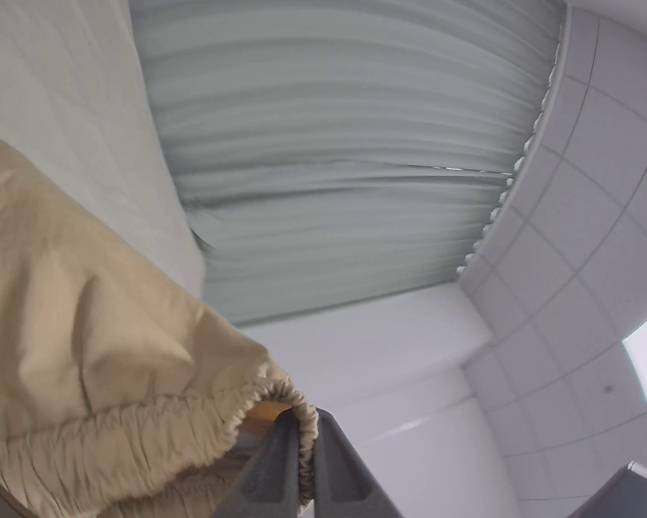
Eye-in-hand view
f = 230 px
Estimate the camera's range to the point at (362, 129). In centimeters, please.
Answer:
The point at (362, 129) has a depth from the camera of 121.3cm.
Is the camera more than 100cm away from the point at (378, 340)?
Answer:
yep
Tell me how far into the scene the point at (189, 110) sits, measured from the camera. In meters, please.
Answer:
The z-distance from the camera to the point at (189, 110) is 0.894m.
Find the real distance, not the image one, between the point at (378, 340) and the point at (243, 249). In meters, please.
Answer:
The distance separating the point at (378, 340) and the point at (243, 249) is roughly 1.422m.
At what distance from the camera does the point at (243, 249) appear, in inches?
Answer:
Looking through the camera, the point at (243, 249) is about 57.5in away.
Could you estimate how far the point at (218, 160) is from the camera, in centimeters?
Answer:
Seen from the camera, the point at (218, 160) lies at a depth of 111.0cm.
